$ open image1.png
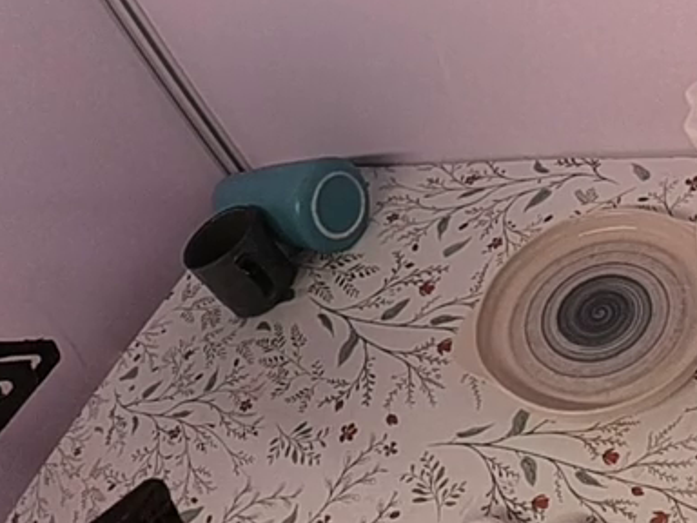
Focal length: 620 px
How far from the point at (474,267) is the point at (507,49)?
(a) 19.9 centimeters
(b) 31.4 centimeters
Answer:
a
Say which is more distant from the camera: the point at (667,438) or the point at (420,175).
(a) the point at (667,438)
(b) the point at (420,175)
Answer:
b
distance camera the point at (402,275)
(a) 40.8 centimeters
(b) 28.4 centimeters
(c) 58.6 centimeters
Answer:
c
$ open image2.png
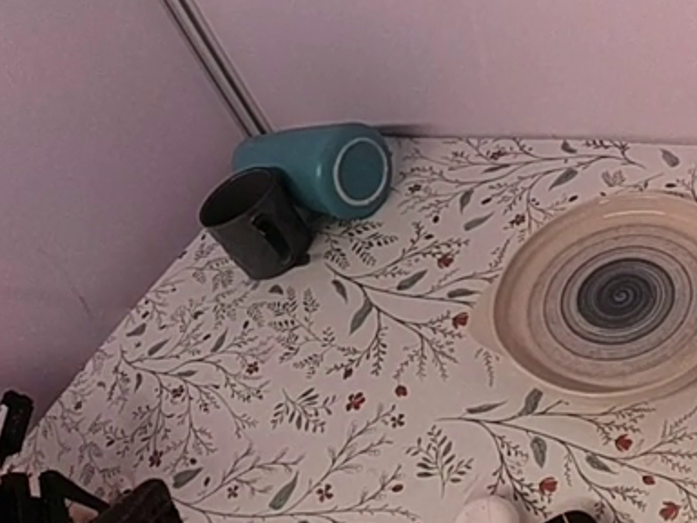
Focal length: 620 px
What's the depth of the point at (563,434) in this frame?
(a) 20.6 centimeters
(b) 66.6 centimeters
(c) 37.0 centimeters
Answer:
c
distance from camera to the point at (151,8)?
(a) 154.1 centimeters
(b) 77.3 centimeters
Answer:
b
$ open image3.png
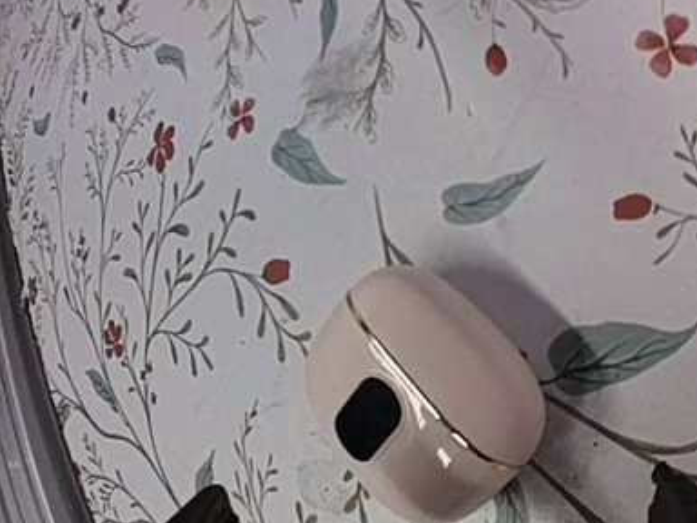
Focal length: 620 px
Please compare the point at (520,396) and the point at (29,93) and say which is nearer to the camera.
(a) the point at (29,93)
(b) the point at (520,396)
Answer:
b
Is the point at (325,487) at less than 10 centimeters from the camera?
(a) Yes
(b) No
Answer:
b
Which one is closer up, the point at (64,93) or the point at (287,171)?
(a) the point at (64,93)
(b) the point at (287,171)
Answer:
b
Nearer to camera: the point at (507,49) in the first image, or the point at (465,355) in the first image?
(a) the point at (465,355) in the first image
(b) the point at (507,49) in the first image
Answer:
a
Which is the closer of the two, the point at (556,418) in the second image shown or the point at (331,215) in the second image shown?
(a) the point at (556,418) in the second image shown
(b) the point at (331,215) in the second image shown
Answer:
a
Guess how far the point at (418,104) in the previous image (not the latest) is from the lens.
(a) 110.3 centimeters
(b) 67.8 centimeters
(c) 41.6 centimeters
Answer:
b
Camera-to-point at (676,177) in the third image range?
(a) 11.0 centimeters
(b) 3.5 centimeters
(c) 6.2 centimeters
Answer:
a
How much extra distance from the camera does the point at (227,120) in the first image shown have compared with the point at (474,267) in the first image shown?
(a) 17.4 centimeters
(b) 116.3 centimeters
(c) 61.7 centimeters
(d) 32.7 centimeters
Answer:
d
